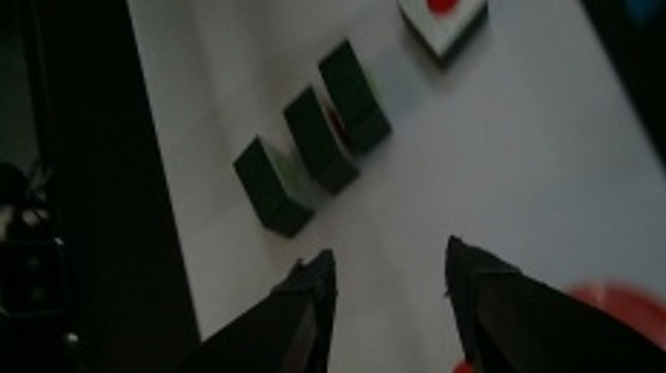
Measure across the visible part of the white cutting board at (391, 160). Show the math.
Actual size ≈ 27.2 cm
Endpoints: (188, 262), (604, 54)
Apparent size = √((604 − 188)² + (262 − 54)²) = 465 px
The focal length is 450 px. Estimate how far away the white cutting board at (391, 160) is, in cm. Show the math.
Distance = focal length × actual size ÷ apparent size = 450 × 27.2 ÷ 465 = 26.3 cm
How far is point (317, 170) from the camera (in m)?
0.245
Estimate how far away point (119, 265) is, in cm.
32.1
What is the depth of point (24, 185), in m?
0.341
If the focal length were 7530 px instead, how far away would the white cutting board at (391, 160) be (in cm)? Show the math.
Distance = focal length × actual size ÷ apparent size = 7530 × 27.2 ÷ 465 = 440.5 cm
